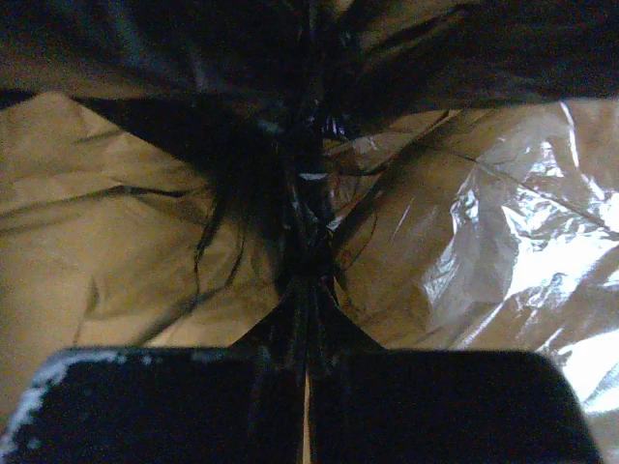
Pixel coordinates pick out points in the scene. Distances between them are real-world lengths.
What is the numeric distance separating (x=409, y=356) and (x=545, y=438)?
1.2 centimetres

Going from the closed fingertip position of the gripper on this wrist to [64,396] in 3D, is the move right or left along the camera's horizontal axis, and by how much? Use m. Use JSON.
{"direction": "left", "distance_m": 0.019}

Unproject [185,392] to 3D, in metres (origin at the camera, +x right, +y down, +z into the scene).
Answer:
(-0.011, 0.013, 0.032)

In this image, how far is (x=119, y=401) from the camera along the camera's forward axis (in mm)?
31

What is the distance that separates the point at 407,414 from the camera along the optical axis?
0.107ft

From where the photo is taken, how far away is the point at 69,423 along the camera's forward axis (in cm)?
3.0

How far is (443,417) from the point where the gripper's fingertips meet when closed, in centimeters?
11.9

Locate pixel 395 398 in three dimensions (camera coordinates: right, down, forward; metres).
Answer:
(0.008, 0.015, 0.036)

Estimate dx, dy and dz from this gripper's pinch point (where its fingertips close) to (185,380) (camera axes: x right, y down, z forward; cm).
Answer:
(-0.9, -0.7, -11.7)

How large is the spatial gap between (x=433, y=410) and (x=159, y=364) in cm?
2.4

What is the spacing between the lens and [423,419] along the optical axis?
0.101 feet

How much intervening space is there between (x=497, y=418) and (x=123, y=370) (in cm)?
3.2

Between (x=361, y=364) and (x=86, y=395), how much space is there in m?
0.026

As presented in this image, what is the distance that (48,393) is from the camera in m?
0.032

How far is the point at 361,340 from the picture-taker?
0.084m

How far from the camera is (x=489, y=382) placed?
0.032m

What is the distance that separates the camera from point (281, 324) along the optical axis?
9.5 centimetres

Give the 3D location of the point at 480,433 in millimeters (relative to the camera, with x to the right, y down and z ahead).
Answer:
(13, 16, 30)

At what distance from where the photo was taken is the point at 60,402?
31 millimetres
